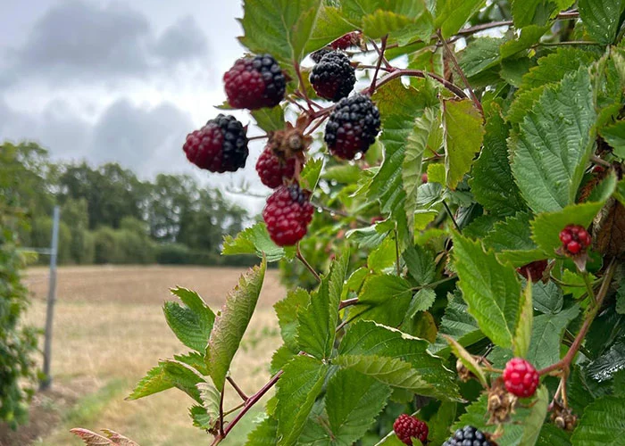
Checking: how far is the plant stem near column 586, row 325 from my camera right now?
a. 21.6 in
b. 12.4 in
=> b
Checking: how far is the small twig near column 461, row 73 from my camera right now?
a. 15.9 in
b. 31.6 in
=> a
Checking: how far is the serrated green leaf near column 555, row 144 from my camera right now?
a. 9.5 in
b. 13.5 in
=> b
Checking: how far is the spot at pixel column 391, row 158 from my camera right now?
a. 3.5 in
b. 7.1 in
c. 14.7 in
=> c
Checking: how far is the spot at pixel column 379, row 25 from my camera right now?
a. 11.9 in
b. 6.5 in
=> a
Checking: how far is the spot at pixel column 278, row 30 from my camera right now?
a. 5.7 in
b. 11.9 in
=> b
